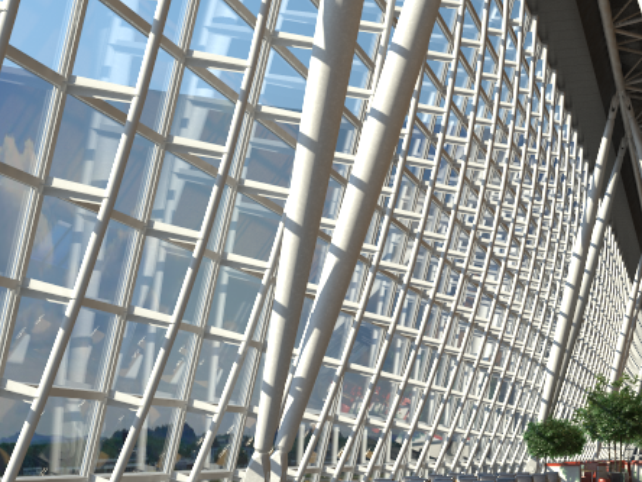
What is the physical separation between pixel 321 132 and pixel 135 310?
11.2 ft

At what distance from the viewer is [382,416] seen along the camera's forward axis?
1213 inches

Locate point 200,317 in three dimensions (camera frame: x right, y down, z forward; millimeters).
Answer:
(-1790, 1141, 18865)

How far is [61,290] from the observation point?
13.6 m

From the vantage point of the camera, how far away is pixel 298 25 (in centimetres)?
2051

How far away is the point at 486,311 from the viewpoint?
136 ft

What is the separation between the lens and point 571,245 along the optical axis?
58001 millimetres

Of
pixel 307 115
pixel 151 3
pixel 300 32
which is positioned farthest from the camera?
pixel 300 32

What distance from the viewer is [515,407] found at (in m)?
46.8

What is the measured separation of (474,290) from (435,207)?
761 centimetres

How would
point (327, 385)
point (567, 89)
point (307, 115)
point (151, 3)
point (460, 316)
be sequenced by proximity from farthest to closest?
point (567, 89), point (460, 316), point (327, 385), point (307, 115), point (151, 3)

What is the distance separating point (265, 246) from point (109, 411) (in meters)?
5.23

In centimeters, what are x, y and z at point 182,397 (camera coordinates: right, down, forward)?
(-205, 232, 1878)

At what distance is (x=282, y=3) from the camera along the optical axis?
19.7 m

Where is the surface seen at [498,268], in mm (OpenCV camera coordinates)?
(5773, 924, 41812)

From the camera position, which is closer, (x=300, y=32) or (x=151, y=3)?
(x=151, y=3)

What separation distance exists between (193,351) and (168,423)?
45.1 inches

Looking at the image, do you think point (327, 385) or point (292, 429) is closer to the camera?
point (292, 429)

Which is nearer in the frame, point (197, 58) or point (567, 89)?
point (197, 58)

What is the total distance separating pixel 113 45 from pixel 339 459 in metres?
14.9

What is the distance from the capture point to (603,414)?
48.2m

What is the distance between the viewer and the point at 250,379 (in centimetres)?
2140

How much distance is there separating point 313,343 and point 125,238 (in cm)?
406
